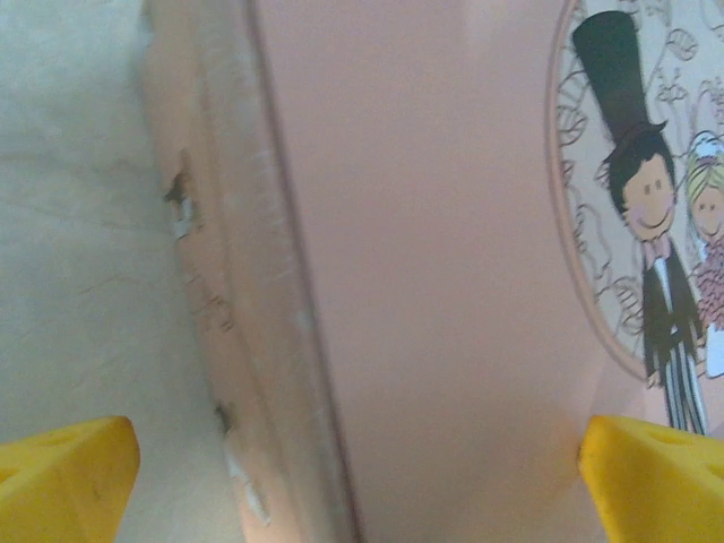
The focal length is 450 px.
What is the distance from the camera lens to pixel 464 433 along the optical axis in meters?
0.08

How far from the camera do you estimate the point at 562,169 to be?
9.2 centimetres

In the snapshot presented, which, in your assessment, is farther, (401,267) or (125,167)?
(125,167)

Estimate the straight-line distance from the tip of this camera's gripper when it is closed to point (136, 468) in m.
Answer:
0.05

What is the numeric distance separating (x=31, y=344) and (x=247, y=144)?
91 millimetres

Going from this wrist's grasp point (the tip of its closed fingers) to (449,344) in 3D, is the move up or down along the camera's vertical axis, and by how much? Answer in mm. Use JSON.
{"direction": "up", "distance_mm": 23}

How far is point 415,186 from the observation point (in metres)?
0.07

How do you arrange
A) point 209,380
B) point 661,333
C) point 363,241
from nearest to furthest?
1. point 363,241
2. point 661,333
3. point 209,380

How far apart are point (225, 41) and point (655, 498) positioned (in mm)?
99

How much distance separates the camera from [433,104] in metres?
0.08

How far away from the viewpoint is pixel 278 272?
0.07 metres

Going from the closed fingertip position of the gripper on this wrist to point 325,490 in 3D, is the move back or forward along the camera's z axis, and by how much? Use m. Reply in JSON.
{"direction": "back", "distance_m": 0.024}

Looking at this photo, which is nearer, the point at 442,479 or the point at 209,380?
the point at 442,479

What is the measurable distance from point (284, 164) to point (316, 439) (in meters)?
0.04

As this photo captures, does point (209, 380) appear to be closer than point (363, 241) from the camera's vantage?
No

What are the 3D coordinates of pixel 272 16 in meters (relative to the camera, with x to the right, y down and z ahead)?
(-0.012, -0.036, 0.062)

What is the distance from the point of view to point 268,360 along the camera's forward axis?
3.08 inches

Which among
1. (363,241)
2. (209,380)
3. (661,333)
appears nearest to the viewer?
(363,241)

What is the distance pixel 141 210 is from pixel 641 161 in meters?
0.13

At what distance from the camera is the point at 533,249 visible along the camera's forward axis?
87 mm

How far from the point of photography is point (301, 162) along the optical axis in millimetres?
65

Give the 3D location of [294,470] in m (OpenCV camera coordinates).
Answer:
(-0.011, 0.035, 0.078)

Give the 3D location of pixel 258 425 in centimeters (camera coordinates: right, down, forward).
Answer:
(-2.1, 3.2, 9.4)

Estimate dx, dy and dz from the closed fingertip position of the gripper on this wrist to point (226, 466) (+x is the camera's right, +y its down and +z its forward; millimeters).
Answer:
(-41, 25, 45)

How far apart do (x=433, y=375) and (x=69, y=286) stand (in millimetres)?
100

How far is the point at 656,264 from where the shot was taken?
0.11 meters
